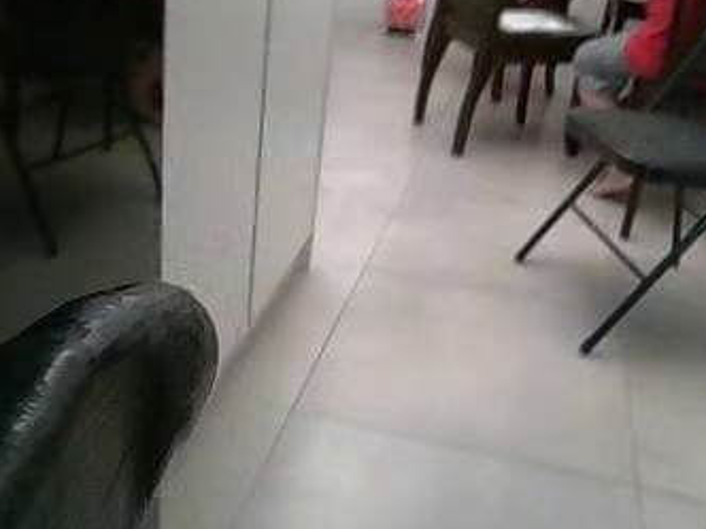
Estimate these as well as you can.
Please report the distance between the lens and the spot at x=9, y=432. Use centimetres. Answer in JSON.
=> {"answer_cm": 6.7}
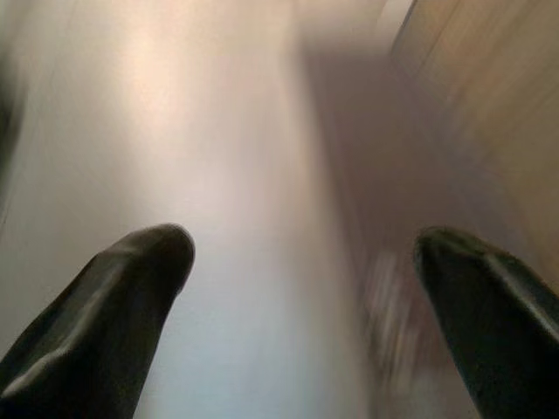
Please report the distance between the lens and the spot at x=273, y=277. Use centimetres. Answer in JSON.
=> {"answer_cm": 81.6}
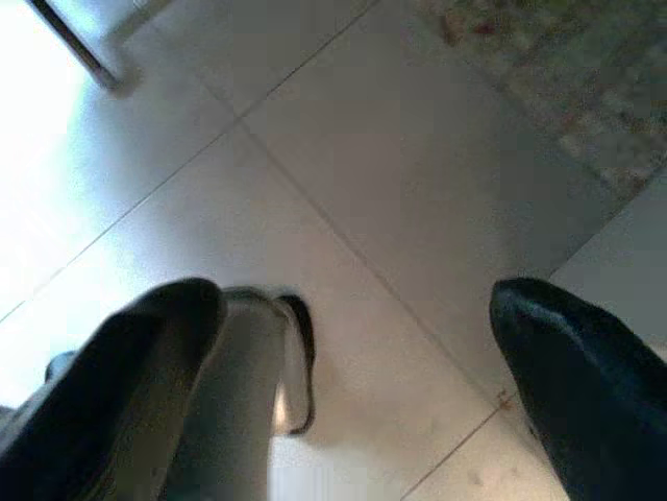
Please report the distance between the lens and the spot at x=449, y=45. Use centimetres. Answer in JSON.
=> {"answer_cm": 67.0}
